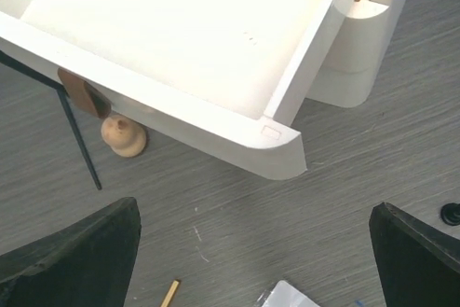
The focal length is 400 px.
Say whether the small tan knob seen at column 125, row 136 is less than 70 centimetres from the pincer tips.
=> yes
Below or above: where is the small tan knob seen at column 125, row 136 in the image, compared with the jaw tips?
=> above
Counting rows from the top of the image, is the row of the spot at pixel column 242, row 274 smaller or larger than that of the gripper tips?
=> larger
